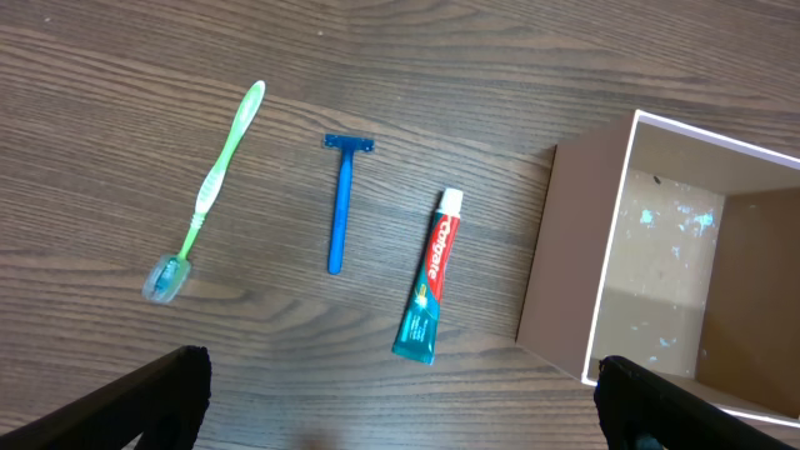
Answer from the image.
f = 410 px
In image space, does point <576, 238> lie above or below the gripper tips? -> above
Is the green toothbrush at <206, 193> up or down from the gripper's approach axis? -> down
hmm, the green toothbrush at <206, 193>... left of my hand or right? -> left
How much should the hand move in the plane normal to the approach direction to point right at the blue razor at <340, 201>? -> 0.049 m left; 0.054 m down
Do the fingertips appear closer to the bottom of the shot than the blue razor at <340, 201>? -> yes
